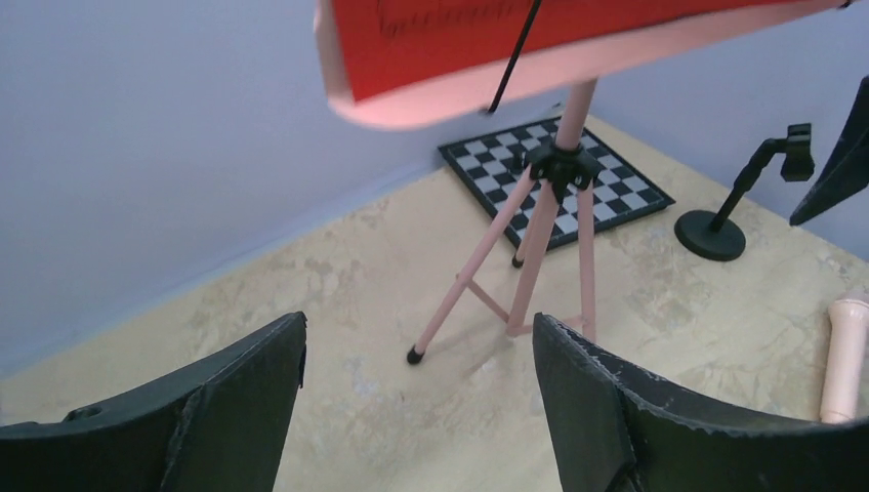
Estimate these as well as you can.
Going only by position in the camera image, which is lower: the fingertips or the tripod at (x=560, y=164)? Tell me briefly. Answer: The fingertips are lower in the camera image.
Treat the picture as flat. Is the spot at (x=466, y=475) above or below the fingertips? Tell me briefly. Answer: The spot at (x=466, y=475) appears below the fingertips in the picture.
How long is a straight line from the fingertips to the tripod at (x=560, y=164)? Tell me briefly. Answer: Something like 25.6 cm.
